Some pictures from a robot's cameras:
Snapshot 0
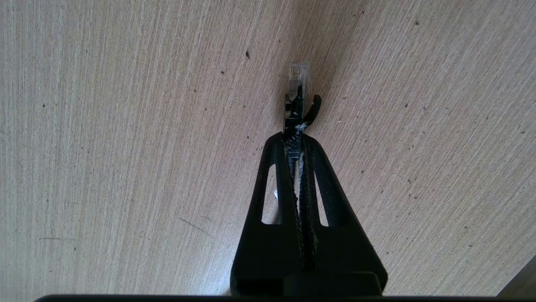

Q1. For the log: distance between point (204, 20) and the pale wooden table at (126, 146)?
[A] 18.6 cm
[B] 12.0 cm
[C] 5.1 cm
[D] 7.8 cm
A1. [D]

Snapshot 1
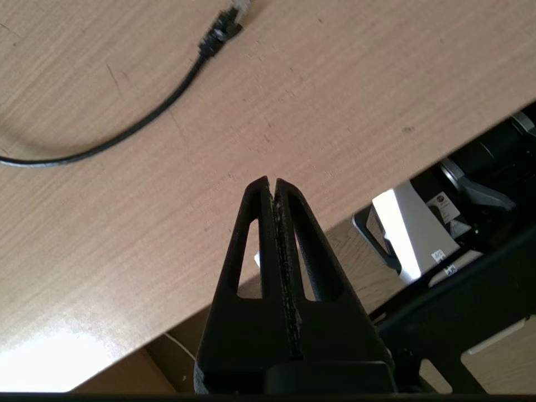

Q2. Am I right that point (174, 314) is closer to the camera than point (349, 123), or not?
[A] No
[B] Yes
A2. [A]

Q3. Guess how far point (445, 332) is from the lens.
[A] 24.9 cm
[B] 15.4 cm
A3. [A]

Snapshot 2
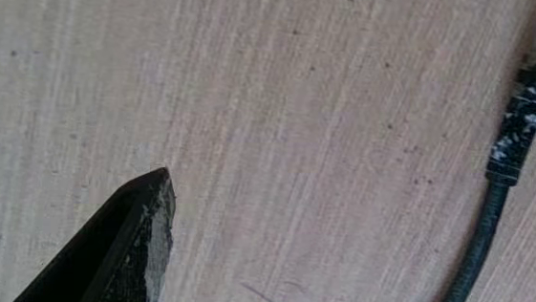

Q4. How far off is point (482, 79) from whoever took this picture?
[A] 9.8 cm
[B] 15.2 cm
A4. [B]

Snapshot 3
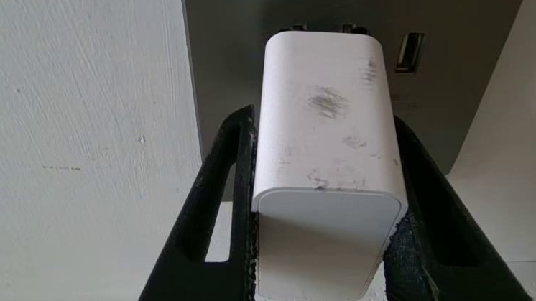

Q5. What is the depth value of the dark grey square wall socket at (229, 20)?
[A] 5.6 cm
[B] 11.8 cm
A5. [B]

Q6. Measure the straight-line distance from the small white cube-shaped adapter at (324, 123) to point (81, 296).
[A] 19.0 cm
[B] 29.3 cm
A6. [A]

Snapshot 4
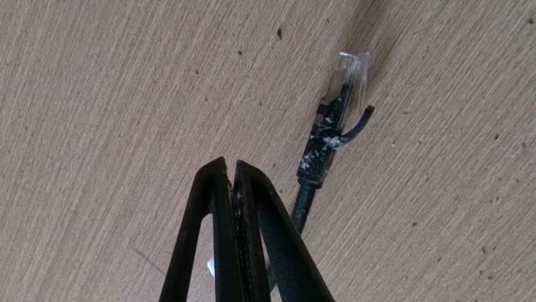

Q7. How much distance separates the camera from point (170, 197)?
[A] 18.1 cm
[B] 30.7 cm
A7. [A]

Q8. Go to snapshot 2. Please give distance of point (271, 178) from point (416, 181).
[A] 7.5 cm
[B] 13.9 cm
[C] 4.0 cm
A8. [C]

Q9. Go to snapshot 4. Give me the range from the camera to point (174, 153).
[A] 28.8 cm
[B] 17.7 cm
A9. [B]

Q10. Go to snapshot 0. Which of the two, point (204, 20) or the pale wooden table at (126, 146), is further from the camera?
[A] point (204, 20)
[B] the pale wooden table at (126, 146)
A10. [B]

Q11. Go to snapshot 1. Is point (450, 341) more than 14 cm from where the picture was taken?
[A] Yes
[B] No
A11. [A]

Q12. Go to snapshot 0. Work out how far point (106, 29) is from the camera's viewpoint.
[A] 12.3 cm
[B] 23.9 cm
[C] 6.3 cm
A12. [A]

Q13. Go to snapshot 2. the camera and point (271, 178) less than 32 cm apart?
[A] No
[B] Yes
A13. [B]

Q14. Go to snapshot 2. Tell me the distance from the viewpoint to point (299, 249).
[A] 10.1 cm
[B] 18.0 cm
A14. [B]

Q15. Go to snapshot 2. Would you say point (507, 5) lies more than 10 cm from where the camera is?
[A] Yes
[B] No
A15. [A]

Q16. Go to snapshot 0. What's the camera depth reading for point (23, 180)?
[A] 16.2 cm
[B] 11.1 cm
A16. [A]

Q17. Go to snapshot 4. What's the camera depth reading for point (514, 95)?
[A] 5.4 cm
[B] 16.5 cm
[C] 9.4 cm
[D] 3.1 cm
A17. [B]

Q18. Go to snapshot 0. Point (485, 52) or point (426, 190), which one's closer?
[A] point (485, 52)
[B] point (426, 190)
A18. [A]

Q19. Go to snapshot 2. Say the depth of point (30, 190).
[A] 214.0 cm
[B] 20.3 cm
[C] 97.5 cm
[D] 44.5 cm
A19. [B]

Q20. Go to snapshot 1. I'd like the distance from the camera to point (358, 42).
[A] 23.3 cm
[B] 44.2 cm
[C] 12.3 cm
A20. [A]

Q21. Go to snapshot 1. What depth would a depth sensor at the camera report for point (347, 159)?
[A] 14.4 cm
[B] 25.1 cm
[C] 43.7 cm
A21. [B]

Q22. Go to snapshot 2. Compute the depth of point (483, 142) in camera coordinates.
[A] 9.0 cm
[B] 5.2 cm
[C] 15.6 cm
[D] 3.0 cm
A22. [C]

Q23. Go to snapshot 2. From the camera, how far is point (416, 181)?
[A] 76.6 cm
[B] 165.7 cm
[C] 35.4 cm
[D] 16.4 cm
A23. [D]

